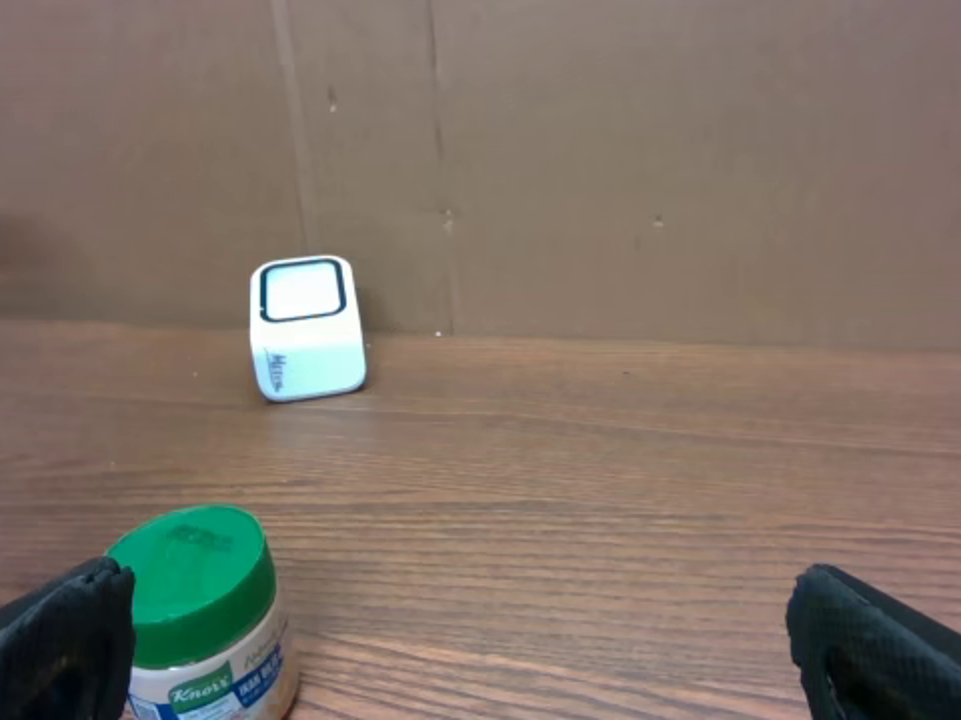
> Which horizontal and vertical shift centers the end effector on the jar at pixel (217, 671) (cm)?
Left by 10.0cm and down by 13.7cm
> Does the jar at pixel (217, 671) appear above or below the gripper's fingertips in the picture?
Below
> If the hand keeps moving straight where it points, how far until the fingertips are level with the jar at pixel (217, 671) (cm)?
About 9.9cm
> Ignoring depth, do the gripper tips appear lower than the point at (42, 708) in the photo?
No
